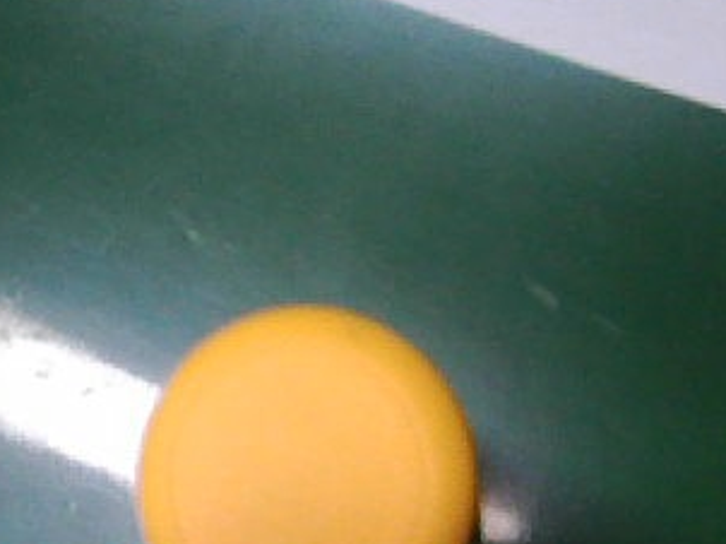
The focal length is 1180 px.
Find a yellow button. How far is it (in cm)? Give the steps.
Location: (308, 453)
Edges: (140, 481), (474, 481)
Span in the image = 474 - 140 = 334 px
Real span: about 3.5 cm
Distance from the camera = focal length * real span / span in the image = 1180 * 3.5 / 334 = 12.4 cm
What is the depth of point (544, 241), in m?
0.20
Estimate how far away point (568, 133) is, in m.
0.20
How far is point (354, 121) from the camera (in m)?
0.21
